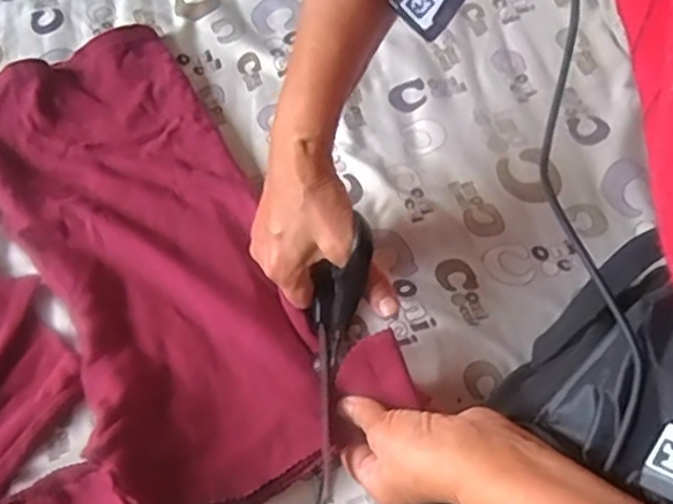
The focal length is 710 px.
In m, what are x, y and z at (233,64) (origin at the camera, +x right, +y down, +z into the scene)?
(-0.101, -0.184, 0.697)

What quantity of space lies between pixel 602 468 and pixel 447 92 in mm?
392

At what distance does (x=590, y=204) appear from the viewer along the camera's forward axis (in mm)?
613

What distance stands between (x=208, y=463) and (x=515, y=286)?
0.28 metres

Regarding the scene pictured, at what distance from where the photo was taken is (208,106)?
680 mm

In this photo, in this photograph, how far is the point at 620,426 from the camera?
0.38m

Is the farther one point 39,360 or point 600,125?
point 600,125

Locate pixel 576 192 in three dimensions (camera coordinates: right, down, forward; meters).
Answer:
(0.202, -0.050, 0.619)

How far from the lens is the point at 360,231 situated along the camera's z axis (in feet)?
1.58

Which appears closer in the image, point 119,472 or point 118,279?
point 119,472

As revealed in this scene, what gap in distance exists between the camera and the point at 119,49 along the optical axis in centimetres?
67.0

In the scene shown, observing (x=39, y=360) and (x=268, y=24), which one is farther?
(x=268, y=24)

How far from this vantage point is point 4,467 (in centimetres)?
46.5

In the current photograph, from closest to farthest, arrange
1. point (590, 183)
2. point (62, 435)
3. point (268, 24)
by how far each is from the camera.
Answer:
point (62, 435) < point (590, 183) < point (268, 24)

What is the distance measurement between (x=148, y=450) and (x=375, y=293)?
0.19 metres

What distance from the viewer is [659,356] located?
1.214 ft

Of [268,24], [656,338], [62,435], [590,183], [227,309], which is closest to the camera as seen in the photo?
[656,338]

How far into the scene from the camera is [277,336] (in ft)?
1.76

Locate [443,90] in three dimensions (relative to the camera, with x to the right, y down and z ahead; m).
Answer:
(0.098, -0.149, 0.672)

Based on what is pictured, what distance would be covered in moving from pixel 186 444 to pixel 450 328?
0.22m

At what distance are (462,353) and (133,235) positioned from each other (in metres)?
0.28

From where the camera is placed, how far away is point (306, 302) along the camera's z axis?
1.742ft

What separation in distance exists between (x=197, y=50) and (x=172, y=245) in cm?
22.9
